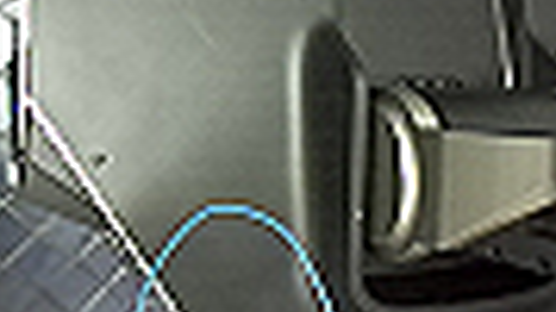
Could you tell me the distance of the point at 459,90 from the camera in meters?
0.392

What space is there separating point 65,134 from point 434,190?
23.6 cm

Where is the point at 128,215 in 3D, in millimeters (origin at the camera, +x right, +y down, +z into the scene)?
(-99, 39, 376)

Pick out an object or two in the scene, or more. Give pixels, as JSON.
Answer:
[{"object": "thin blue cable", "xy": [234, 209]}]

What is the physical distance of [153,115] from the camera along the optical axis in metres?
0.384

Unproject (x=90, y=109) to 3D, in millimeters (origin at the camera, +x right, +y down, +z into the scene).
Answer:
(-124, -31, 372)

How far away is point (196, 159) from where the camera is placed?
15.46 inches

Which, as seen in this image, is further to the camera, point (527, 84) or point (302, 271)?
point (527, 84)

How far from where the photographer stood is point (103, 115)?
37.4 centimetres

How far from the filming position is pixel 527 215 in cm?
28.6

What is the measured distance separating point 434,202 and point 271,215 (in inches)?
4.84

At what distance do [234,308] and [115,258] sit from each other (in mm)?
340

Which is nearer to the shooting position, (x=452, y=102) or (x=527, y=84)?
(x=452, y=102)

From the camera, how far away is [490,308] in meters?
0.441

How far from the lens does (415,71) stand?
19.19 inches

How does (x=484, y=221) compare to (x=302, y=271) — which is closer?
(x=484, y=221)

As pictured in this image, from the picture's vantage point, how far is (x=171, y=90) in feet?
1.277
